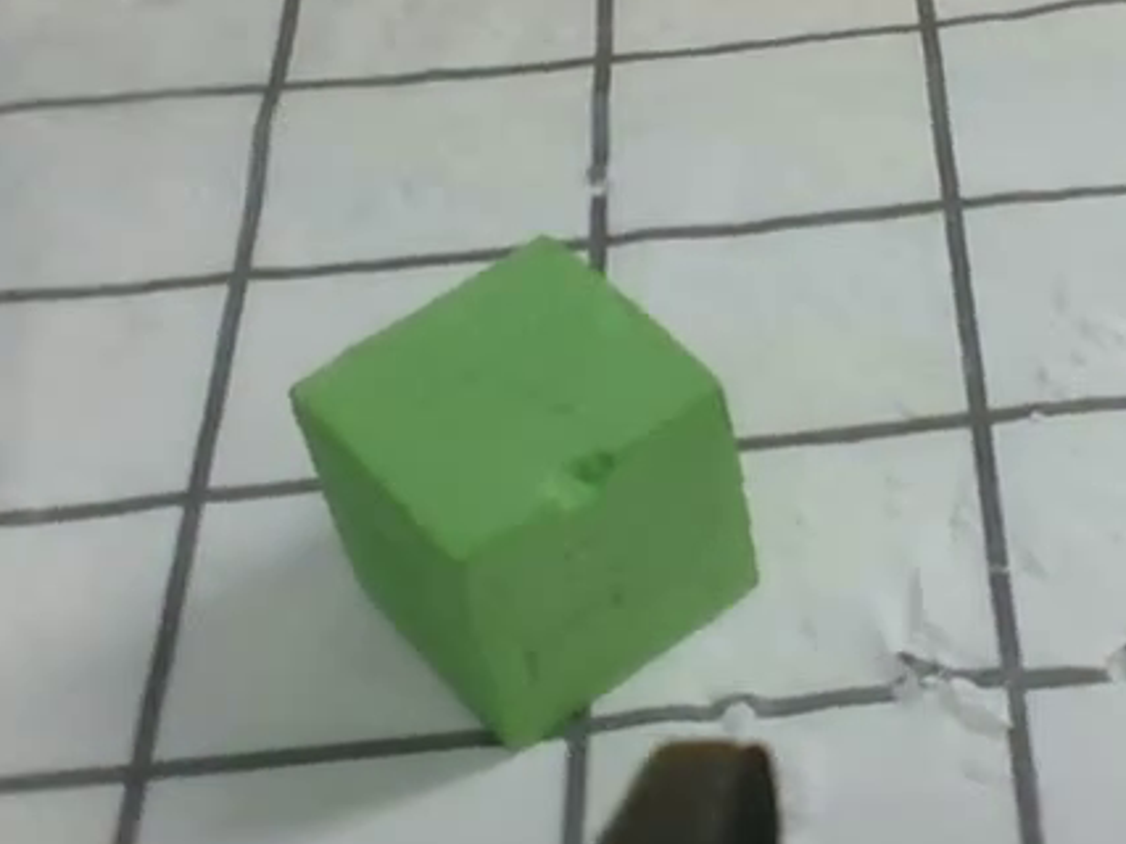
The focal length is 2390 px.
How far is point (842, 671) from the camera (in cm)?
26.6
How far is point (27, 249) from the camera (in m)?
0.328
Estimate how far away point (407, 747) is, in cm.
26.3
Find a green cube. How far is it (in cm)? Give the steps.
Location: (518, 431)
Edges: (420, 309), (656, 653)
Span in the image = √((656 − 420)² + (653 − 309)²) = 417 px
Real span ≈ 4.6 cm
Depth = focal length × real span ÷ span in the image = 2390 × 4.6 ÷ 417 = 26.4 cm
